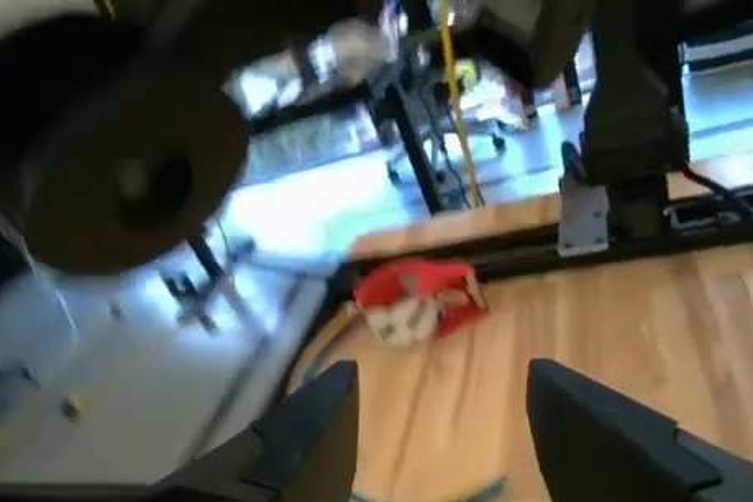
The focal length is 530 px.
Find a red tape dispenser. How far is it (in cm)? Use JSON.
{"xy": [417, 296], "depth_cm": 54.6}
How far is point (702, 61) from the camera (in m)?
2.57
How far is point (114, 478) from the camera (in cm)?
201.3
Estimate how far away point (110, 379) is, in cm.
265.8
